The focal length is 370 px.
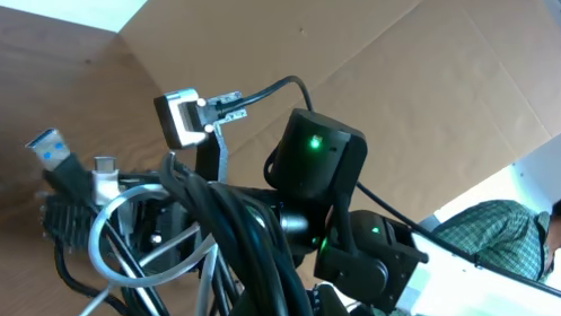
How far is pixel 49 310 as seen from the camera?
387mm

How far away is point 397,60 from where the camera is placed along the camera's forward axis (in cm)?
80.9

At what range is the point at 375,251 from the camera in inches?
11.17

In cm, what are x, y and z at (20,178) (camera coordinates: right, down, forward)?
(-32.3, 2.6, 46.1)

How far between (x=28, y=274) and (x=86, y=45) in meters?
0.541

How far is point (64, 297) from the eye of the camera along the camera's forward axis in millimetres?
410

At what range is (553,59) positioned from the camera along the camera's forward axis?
74.5 centimetres

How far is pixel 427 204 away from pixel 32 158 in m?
0.778

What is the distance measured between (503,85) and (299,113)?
2.246 ft

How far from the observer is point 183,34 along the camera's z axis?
35.24 inches

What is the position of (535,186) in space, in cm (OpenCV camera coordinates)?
(219.3, 24.7, 305.3)

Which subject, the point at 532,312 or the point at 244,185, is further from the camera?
the point at 244,185

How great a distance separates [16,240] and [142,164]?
29.6cm

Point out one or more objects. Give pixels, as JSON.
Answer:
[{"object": "white cable", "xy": [94, 245]}, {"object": "blue-tipped USB plug", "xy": [47, 145]}]

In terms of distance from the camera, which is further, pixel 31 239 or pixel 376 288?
pixel 31 239

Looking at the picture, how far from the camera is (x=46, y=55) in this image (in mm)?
656

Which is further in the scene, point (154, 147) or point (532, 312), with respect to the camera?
point (154, 147)

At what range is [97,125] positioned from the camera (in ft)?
2.139
